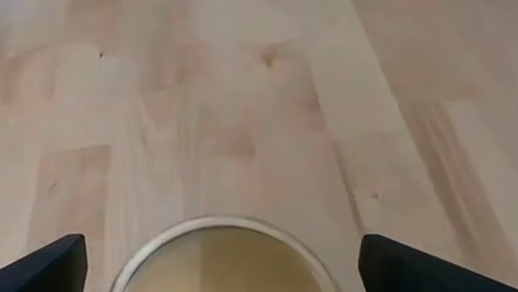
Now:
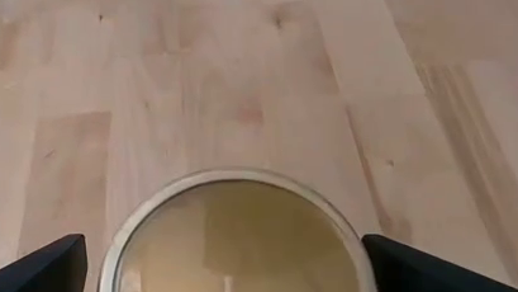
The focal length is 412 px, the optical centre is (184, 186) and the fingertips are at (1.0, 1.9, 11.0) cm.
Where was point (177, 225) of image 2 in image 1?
[175, 265]
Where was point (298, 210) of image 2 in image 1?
[280, 254]
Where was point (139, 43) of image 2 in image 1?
[138, 81]
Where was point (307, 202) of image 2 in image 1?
[288, 247]
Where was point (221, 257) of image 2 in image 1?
out of view
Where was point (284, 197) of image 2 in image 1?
[268, 242]
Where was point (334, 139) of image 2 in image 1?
[322, 174]
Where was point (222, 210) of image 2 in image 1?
[215, 251]
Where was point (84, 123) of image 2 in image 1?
[85, 156]
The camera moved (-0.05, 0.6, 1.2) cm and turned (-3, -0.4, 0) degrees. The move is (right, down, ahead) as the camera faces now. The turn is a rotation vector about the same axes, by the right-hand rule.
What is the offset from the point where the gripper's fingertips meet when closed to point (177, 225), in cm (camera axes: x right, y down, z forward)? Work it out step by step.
Same point in image 1: (175, 265)
Lens distortion: small
Corrected for the turn = (175, 265) rotated by (3, 0.4, 0) degrees = (178, 243)
Disparity in y = 243 - 225 = 18 px
Pixels from centre = 243 - 186 = 57 px
Depth = (focal length * move down - pixels from centre * move ahead) / disparity = (412 * 0.6 - 57 * 1.2) / 18 = (247.2 - 68.4) / 18 = 178.8 / 18 = 9.9 cm
Right of the camera = (x - centre x) * depth / focal length = (177 - 184) * 9.9 / 412 = -0.2 cm
Down from the camera = (y - centre y) * depth / focal length = (225 - 186) * 9.9 / 412 = 0.9 cm
Offset = (right, down, depth) - fingertips = (-0.2, 0.9, 9.9) - (1.0, 1.9, 11.0) = (-1.2, -1.0, -1.1) cm
Between the fingers? maybe
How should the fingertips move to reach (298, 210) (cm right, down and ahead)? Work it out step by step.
Same point in image 1: (280, 254)
Lens distortion: small
Corrected for the turn = (280, 254) rotated by (3, 0.4, 0) degrees = (282, 232)
Disparity in y = 232 - 210 = 22 px
Pixels from centre = 232 - 186 = 46 px
Depth = (focal length * move down - pixels from centre * move ahead) / disparity = (412 * 0.6 - 46 * 1.2) / 22 = (247.2 - 55.2) / 22 = 192 / 22 = 8.7 cm
Right of the camera = (x - centre x) * depth / focal length = (298 - 184) * 8.7 / 412 = 2.4 cm
Down from the camera = (y - centre y) * depth / focal length = (210 - 186) * 8.7 / 412 = 0.5 cm
Offset = (right, down, depth) - fingertips = (2.4, 0.5, 8.7) - (1.0, 1.9, 11.0) = (1.4, -1.4, -2.3) cm
Between the fingers? no
